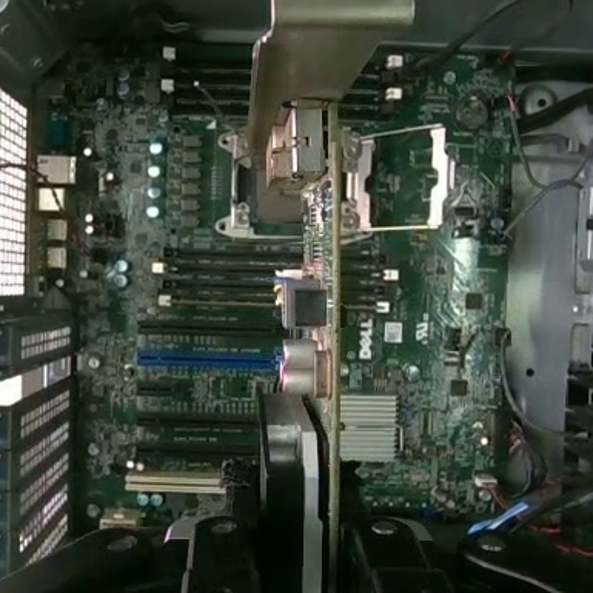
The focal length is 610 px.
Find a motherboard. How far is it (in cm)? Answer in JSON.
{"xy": [170, 245], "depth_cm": 40.3}
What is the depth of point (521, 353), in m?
0.418
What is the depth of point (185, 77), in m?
0.393
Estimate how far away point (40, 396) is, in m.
0.341
